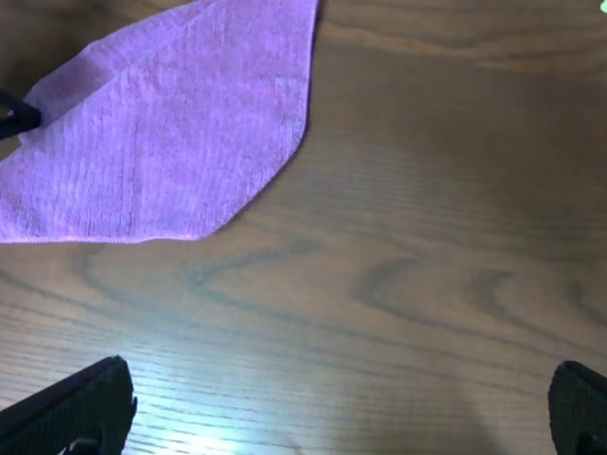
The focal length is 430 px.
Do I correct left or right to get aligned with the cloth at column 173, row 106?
Left.

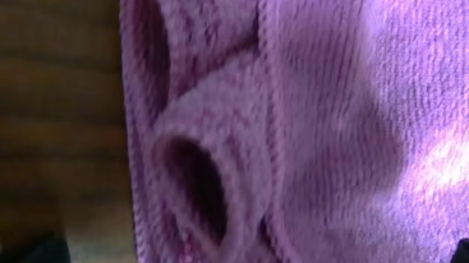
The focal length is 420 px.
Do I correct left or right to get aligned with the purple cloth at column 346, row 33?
Right.

